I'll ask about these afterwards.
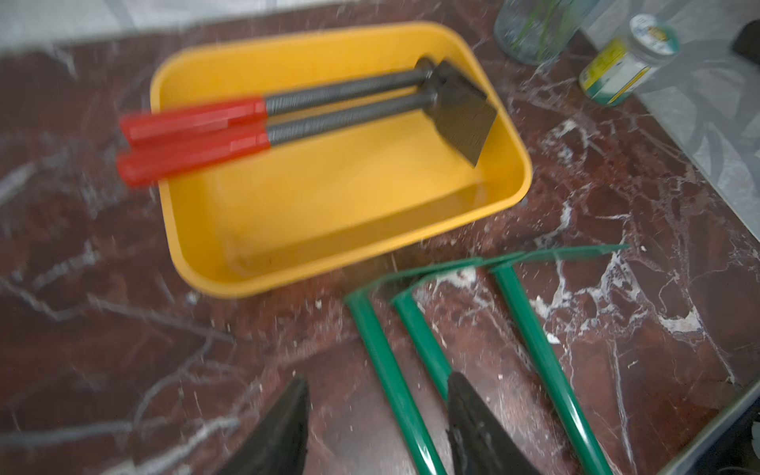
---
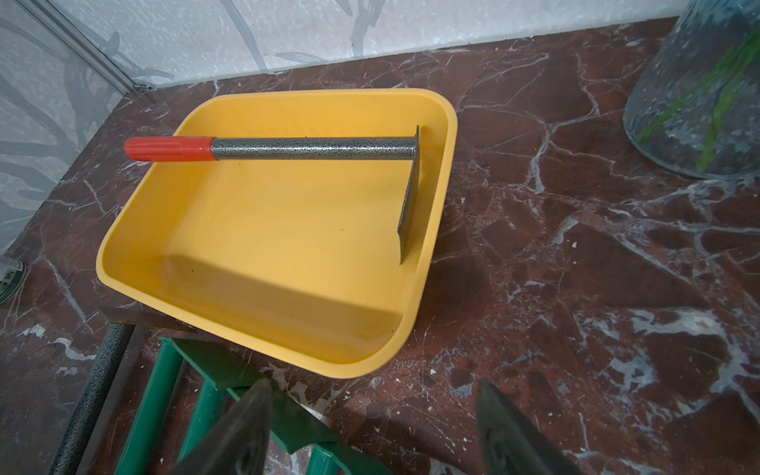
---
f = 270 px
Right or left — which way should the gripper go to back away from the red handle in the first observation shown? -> Right
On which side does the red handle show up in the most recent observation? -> Left
